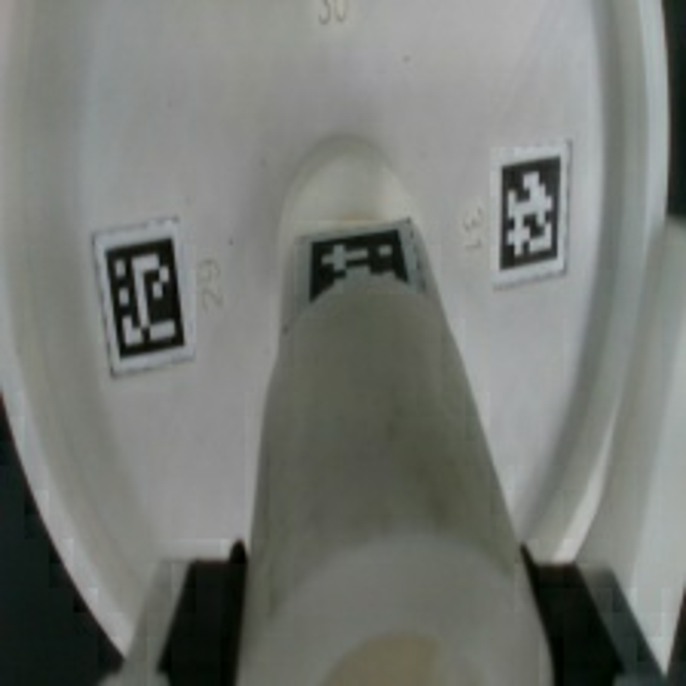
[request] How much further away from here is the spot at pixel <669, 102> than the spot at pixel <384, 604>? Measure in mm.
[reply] 98
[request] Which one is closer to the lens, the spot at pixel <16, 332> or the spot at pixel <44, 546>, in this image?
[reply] spot at pixel <16, 332>
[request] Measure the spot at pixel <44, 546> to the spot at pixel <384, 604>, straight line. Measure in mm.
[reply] 147
